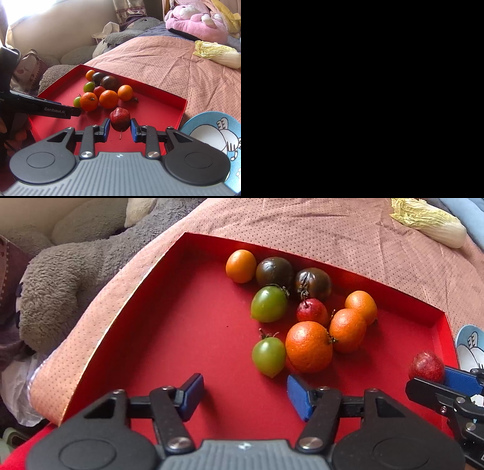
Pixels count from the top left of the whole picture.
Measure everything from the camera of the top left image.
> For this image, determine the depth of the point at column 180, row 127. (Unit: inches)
That's 7.2 in.
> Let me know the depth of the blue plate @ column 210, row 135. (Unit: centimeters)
About 15.4 cm from the camera.
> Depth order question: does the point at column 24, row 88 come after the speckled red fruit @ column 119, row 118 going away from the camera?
yes
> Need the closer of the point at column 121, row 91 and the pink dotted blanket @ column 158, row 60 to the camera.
The point at column 121, row 91, by the look of it.
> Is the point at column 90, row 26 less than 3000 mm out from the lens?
yes
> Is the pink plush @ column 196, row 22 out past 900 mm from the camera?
no
